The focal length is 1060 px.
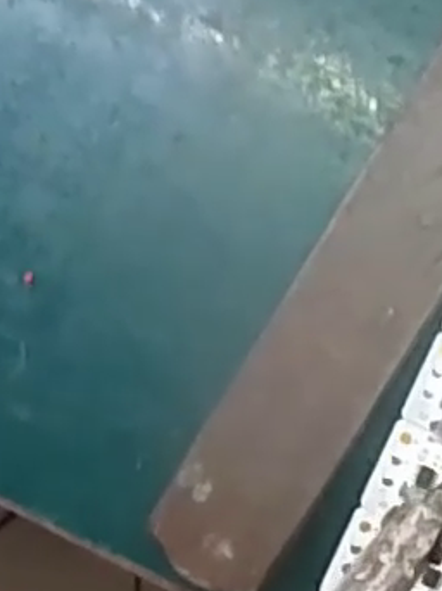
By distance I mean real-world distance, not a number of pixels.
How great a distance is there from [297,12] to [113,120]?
59mm

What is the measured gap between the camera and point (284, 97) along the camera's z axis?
29.3cm

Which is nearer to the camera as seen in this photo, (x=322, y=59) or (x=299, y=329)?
(x=299, y=329)

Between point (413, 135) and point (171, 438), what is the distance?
0.331 ft

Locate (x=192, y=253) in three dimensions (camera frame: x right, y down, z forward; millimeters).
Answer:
(-8, -11, 292)

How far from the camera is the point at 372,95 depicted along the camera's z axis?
290 mm

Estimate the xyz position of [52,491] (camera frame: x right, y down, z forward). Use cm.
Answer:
(-4.6, 5.3, 28.7)

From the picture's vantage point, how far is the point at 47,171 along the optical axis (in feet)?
0.984

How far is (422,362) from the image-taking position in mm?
276

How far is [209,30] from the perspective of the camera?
30.1cm

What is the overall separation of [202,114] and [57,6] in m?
0.052

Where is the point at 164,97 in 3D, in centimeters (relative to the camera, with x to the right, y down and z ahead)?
(-1.5, -5.4, 30.0)

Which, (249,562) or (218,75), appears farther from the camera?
(218,75)

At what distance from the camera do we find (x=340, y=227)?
271mm

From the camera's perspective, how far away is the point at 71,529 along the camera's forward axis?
28.5 cm

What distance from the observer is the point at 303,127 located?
0.953 feet

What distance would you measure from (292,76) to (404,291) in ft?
0.229

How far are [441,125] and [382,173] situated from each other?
0.063 ft

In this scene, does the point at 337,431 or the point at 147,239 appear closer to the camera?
the point at 337,431

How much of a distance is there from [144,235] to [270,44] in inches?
2.47

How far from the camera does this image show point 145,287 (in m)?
0.293
